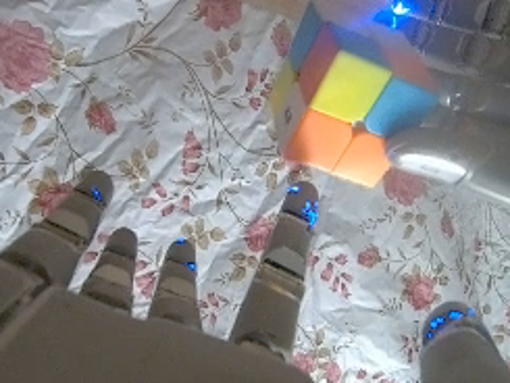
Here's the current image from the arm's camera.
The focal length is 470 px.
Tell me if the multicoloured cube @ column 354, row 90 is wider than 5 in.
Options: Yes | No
No

